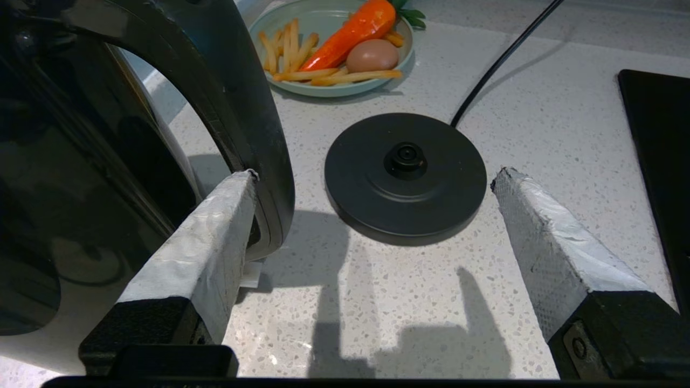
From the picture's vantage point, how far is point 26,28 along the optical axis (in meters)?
0.10

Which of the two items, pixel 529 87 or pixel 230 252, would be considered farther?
pixel 529 87

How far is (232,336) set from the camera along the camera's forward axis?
0.776ft

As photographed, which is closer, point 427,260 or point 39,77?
point 39,77

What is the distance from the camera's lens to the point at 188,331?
71 mm

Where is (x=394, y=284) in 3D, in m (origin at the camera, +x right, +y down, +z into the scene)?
(0.037, 0.064, 0.258)

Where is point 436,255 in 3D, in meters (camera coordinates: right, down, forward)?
(0.071, 0.045, 0.272)

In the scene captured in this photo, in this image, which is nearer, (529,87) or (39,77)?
(39,77)

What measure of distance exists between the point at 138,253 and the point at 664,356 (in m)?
0.18

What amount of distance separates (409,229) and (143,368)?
226 millimetres

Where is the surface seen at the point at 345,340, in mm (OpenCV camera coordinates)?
(1, 97, 235)

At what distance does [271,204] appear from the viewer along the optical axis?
0.14 meters

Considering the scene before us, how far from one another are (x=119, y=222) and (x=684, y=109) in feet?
1.68

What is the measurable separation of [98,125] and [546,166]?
34.1 centimetres

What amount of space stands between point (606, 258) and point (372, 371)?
0.596ft

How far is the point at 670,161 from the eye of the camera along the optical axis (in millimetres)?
321

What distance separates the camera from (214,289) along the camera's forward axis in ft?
0.28

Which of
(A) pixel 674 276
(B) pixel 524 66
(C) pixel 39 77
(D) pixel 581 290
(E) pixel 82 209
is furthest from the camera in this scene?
(B) pixel 524 66

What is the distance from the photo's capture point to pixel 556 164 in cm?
32.5

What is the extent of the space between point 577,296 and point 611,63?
46.8 centimetres

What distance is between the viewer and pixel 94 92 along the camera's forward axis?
11.8 centimetres

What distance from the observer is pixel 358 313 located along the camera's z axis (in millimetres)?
246

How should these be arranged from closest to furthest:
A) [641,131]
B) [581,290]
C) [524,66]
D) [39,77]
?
[581,290], [39,77], [641,131], [524,66]
